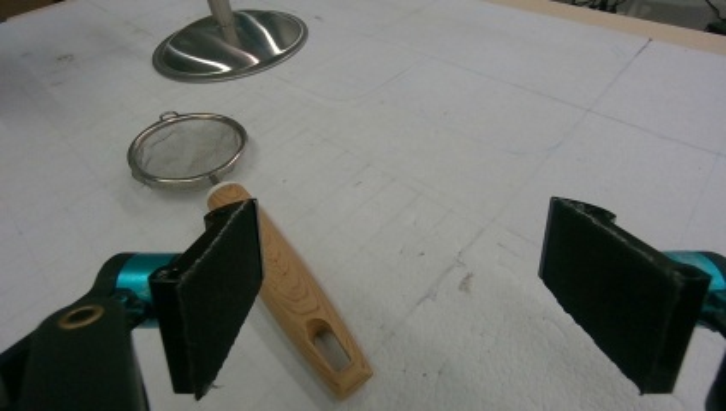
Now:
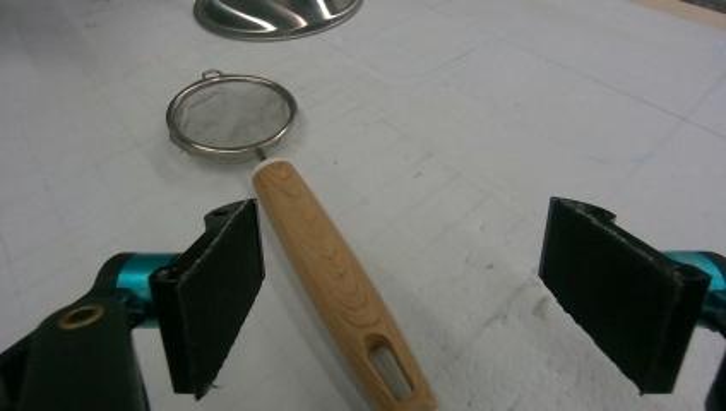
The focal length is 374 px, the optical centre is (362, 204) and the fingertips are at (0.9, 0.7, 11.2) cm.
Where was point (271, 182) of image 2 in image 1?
[222, 202]
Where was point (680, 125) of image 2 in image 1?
[585, 116]
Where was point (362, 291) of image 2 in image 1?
[303, 285]
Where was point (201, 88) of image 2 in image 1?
[159, 128]
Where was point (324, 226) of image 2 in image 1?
[270, 235]
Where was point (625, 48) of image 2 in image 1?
[539, 54]
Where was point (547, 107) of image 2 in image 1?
[471, 112]
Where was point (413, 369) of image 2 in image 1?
[350, 344]
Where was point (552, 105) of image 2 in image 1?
[475, 110]
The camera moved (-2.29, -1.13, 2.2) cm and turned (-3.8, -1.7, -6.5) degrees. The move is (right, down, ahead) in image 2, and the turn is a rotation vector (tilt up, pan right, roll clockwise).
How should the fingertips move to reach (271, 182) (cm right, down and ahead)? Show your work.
Same point in image 1: (222, 202)
Lens distortion: small
With the camera's turn undone = (222, 202) rotated by (3.8, 1.7, 6.5) degrees = (236, 162)
Parallax in x = 236 - 271 = -35 px
Pixels from centre = 236 - 362 = -126 px
Depth = (focal length * move right - pixels from centre * move ahead) / parallax = (374 * (-2.29) - (-126) * 2.2) / (-35) = (-856.46 - (-277.2)) / (-35) = -579.26 / (-35) = 16.6 cm
Right of the camera = (x - centre x) * depth / focal length = (271 - 362) * 16.6 / 374 = -4.0 cm
Down from the camera = (y - centre y) * depth / focal length = (182 - 204) * 16.6 / 374 = -1.0 cm
From the fingertips = (right, down, depth) - fingertips = (-4.0, -1.0, 16.6) - (0.9, 0.7, 11.2) = (-4.9, -1.7, 5.4) cm
Would closing now pinch that exact spot? no
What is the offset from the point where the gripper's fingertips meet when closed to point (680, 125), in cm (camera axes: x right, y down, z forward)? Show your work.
Same point in image 1: (585, 116)
Lens distortion: small
With the camera's turn undone = (585, 116) rotated by (3.8, 1.7, 6.5) degrees = (614, 115)
Parallax in x = 614 - 680 = -66 px
Pixels from centre = 614 - 362 = 252 px
Depth = (focal length * move right - pixels from centre * move ahead) / parallax = (374 * (-2.29) - 252 * 2.2) / (-66) = (-856.46 - 554.4) / (-66) = -1410.86 / (-66) = 21.4 cm
Right of the camera: about 18.4 cm
Down from the camera: about -4.6 cm
From the fingertips = (right, down, depth) - fingertips = (18.4, -4.6, 21.4) - (0.9, 0.7, 11.2) = (17.5, -5.3, 10.2) cm
Would closing now pinch that exact spot? no
